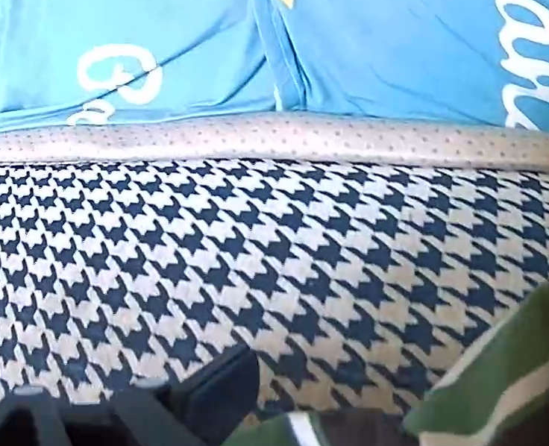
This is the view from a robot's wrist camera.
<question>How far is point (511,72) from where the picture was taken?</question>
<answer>Approx. 0.303 metres.</answer>
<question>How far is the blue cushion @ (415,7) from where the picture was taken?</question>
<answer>Approx. 0.307 metres.</answer>
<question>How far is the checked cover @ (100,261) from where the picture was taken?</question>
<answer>Approx. 0.295 metres.</answer>
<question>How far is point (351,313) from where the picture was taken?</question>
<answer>Approx. 0.237 metres.</answer>
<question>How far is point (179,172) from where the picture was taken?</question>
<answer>Approx. 0.350 metres.</answer>
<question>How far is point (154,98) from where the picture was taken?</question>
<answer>Approx. 0.388 metres.</answer>
